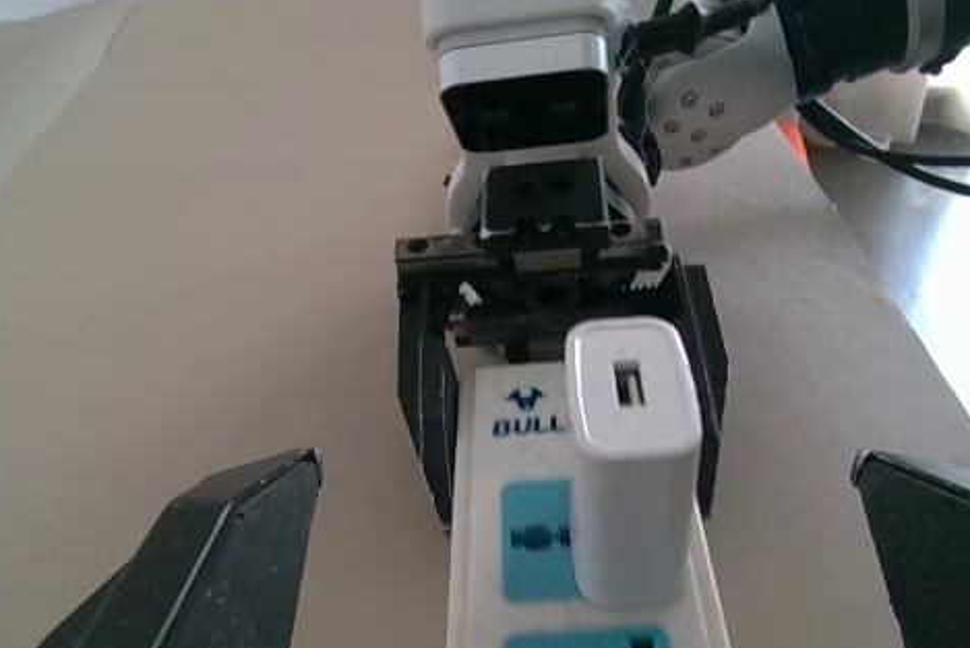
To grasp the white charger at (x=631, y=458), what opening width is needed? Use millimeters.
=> 20
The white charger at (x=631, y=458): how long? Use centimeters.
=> 5.4
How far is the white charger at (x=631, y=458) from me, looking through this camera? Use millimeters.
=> 133
